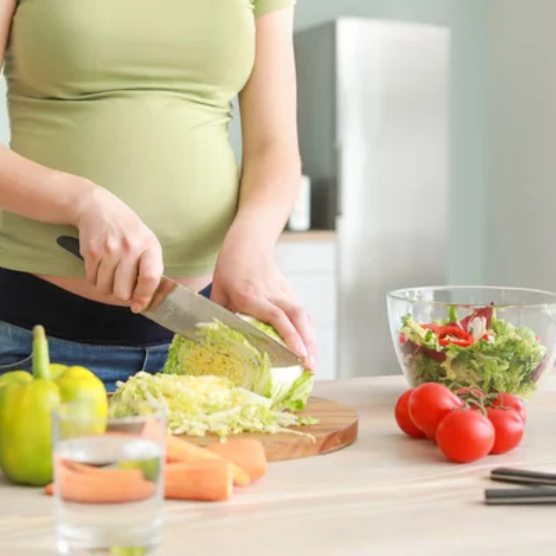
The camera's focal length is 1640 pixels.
Which of the glass salad bowl at pixel (477, 335) and the green bell pepper at pixel (24, 417) is at the front, depth-wise? Return JSON.
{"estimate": "green bell pepper"}
Tell me the distance from the viewpoint to the kitchen knife at pixel (196, 313). [meters] Round it. Return JSON.
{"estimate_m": 1.8}
is point (148, 117) further away than 1 m from cam
Return JSON.
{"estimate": true}
Find the depth of point (121, 323). [meters] Round it. Return JSON.
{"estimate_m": 1.9}
How far away does point (86, 68) sit from the point where this was shot in meters? Round it. Return JSON.
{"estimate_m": 1.9}
